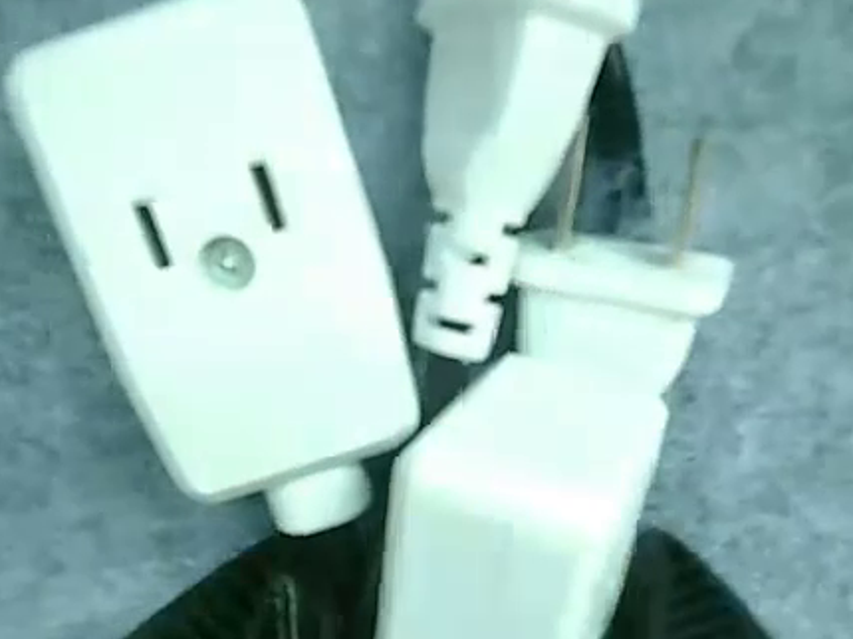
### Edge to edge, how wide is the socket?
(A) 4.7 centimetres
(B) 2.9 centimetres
(B)

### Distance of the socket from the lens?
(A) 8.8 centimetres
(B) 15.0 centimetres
(A)

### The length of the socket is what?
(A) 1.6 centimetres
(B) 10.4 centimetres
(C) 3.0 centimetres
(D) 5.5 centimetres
(D)

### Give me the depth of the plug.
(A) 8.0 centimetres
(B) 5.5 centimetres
(A)

